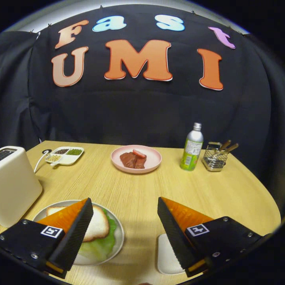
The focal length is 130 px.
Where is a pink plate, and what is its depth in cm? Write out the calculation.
Position in the image: (153, 159)
Endpoints: (111, 159), (161, 159)
Size in pixels = 161 - 111 = 50 px
Physical size ≈ 20.2 cm
Depth = focal length · physical size / size in pixels = 130 · 20.2 / 50 = 52.5 cm
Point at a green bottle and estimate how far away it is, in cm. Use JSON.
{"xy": [193, 147], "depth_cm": 40.9}
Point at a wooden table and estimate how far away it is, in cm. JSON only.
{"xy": [205, 194], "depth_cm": 31.5}
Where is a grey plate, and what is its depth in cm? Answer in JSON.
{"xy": [118, 231], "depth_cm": 20.6}
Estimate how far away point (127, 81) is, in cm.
61.0
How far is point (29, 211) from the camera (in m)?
0.233
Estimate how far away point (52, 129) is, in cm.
90.7
